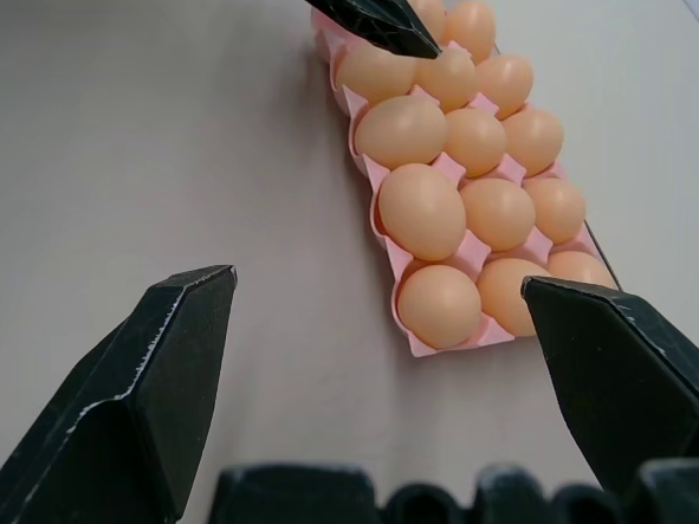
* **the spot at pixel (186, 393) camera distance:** 7.1 centimetres
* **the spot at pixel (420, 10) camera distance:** 28.9 centimetres
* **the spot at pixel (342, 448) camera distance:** 20.0 centimetres
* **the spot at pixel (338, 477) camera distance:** 5.3 centimetres
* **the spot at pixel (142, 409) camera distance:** 5.8 centimetres
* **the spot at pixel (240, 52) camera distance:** 27.5 centimetres
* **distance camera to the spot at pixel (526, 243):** 24.5 centimetres
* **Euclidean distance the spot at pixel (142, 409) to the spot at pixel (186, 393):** 1.4 centimetres
